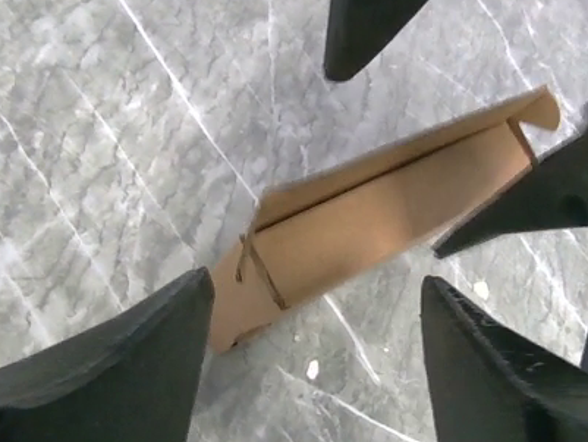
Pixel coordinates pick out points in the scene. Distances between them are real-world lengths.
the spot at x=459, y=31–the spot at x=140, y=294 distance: 0.262 metres
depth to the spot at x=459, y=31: 0.366 metres
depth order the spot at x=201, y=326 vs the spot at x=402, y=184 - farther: the spot at x=402, y=184
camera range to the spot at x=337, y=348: 0.259 metres
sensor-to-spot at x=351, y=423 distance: 0.249 metres
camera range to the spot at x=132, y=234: 0.245 metres
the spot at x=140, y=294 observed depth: 0.237 metres
